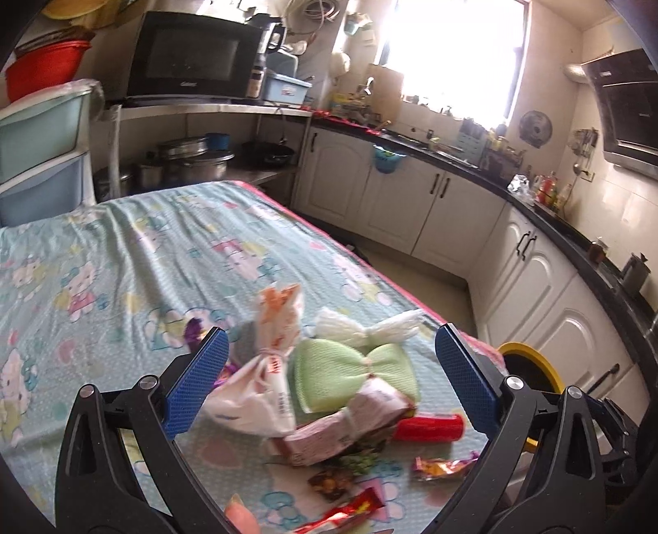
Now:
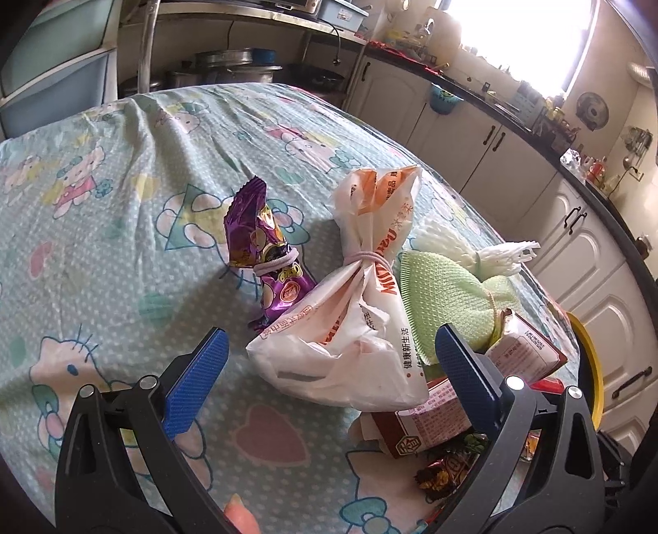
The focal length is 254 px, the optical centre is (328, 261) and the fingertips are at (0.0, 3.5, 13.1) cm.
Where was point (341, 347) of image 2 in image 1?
[242, 402]
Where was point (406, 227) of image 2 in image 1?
[292, 328]
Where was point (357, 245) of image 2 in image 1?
[261, 343]
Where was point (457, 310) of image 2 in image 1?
[334, 377]
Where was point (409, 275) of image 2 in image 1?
[302, 357]
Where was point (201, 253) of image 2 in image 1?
[174, 351]
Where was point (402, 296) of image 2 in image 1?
[294, 371]
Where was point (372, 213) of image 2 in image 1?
[270, 322]
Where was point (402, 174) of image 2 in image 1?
[290, 291]
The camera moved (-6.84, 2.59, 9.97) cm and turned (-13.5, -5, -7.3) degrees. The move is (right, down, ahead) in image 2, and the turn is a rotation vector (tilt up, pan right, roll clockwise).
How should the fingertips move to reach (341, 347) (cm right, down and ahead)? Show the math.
In image 1: (242, 402)
Lens distortion: too large to triangulate
Depth ≈ 9.9 cm
Right of the camera = (x - centre x) × depth / focal length = (341 - 328) × 9.9 / 254 = 0.5 cm
Down from the camera = (y - centre y) × depth / focal length = (347 - 261) × 9.9 / 254 = 3.4 cm
From the fingertips = (right, down, depth) - fingertips = (0.5, 3.4, 9.9) - (0.0, 3.5, 13.1) = (0.5, -0.1, -3.2) cm
Between the fingers? maybe
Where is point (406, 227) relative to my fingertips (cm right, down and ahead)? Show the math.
In image 1: (292, 328)
Lens distortion: small
Corrected for the turn = (292, 328) rotated by (13.5, 5, 7.3) degrees = (311, 263)
Disparity in x = 311 - 406 = -95 px
Pixels from centre = 311 - 328 = -17 px
Depth = (focal length × move right - pixels from centre × move ahead) / disparity = (254 × (-6.84) - (-17) × 9.97) / (-95) = (-1737.36 - (-169.49)) / (-95) = -1567.87 / (-95) = 16.5 cm
Right of the camera ≈ 5.2 cm
Down from the camera ≈ -2.3 cm
From the fingertips = (right, down, depth) - fingertips = (5.2, -2.3, 16.5) - (0.0, 3.5, 13.1) = (5.2, -5.8, 3.4) cm
Between the fingers? no
